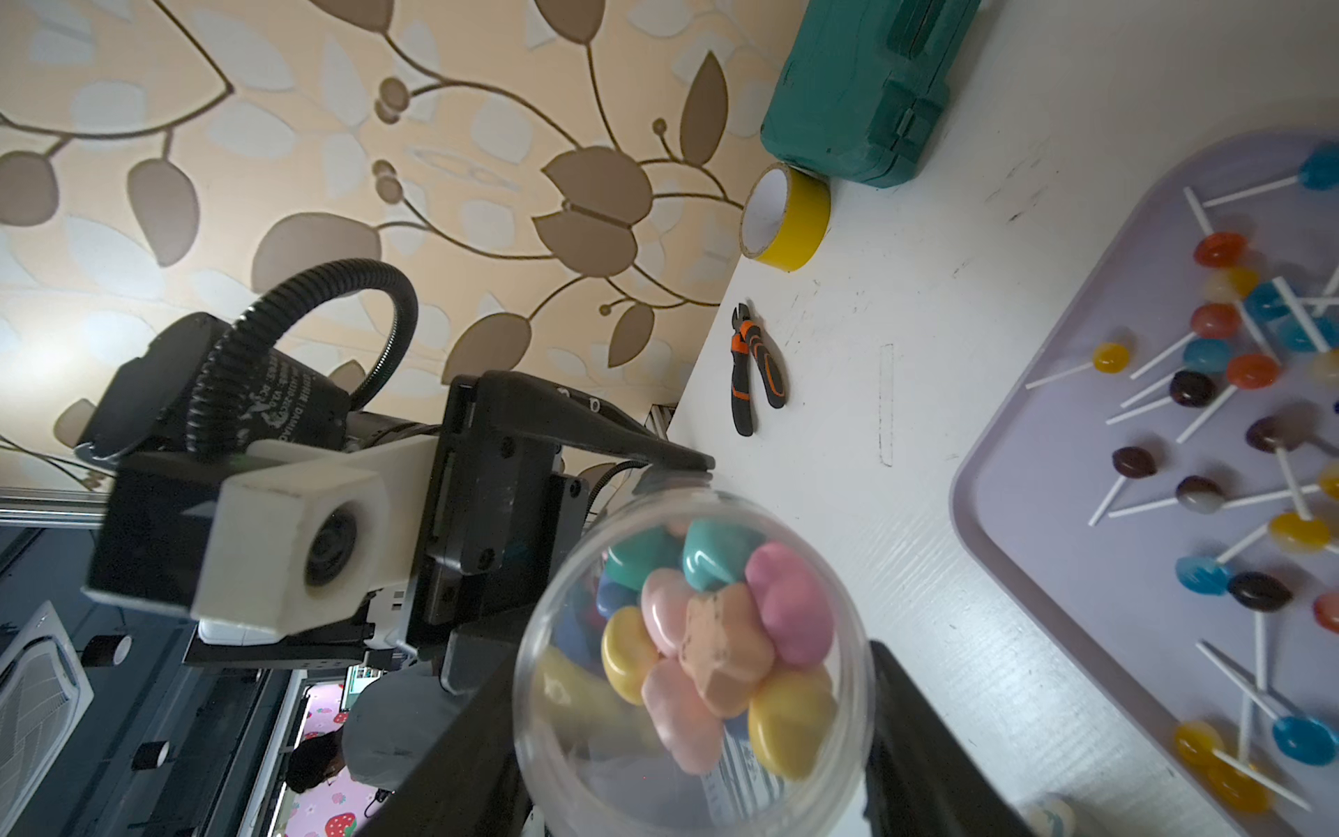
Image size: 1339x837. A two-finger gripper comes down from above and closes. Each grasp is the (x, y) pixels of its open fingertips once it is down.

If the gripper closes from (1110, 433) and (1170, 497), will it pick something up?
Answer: No

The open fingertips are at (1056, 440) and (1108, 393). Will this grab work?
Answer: No

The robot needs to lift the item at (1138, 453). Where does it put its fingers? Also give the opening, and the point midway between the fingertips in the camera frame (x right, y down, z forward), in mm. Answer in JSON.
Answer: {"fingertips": [[1128, 504], [1147, 422]], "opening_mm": 36, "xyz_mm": [213, 23, 218]}

